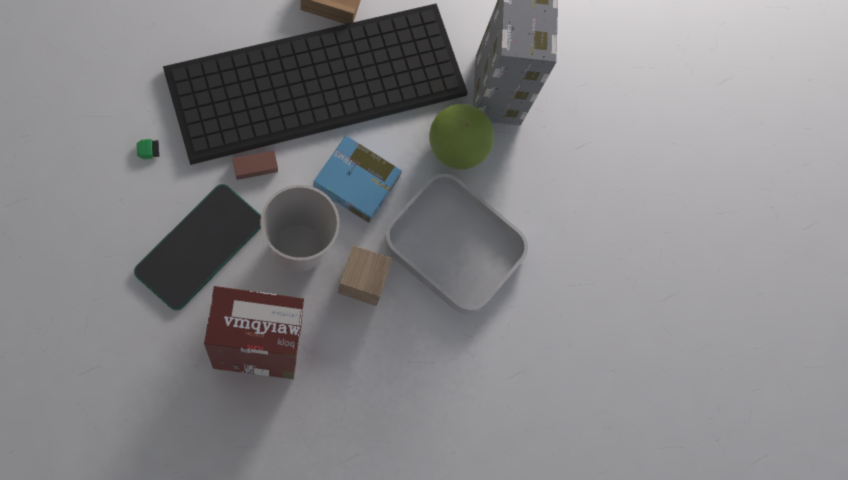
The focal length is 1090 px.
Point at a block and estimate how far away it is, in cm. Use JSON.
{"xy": [364, 275], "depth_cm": 126.2}
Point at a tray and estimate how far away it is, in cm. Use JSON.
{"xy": [455, 243], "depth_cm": 133.5}
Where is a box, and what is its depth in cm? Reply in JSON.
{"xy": [515, 58], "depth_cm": 120.9}
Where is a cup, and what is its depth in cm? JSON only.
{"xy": [299, 226], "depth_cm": 131.5}
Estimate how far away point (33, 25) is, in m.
1.35
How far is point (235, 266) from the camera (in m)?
1.30
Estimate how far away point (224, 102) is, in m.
1.33
